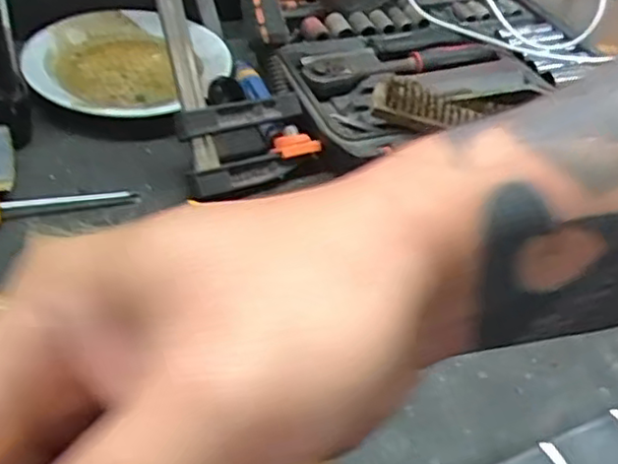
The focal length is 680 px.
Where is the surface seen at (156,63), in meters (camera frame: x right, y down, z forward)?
(-0.108, -0.120, 0.484)

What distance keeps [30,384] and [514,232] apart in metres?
0.114

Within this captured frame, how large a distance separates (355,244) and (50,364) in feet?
0.220

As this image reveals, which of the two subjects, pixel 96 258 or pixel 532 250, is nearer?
pixel 96 258

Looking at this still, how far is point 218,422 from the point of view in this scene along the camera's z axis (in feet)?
0.378

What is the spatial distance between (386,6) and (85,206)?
294 mm

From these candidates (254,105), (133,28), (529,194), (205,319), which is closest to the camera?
(205,319)

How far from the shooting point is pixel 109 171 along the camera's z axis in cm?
41.8

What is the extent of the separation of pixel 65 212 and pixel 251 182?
106mm

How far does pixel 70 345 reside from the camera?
13.8 cm

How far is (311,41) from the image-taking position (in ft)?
1.640

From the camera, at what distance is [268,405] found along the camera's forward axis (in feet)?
0.388

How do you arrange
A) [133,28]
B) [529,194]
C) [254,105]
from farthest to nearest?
[133,28] → [254,105] → [529,194]

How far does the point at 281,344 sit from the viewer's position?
124 millimetres

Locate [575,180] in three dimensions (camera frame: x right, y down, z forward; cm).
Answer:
(6.6, -1.3, 16.8)

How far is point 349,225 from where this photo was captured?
147 mm

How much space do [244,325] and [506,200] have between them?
2.91 inches

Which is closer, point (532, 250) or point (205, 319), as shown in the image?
point (205, 319)

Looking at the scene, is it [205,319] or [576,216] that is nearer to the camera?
[205,319]

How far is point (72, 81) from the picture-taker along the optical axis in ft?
1.504

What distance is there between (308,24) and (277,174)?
0.536 ft

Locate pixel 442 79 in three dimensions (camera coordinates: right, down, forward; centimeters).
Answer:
(9.3, -10.6, 47.2)

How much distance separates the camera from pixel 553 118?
7.03 inches
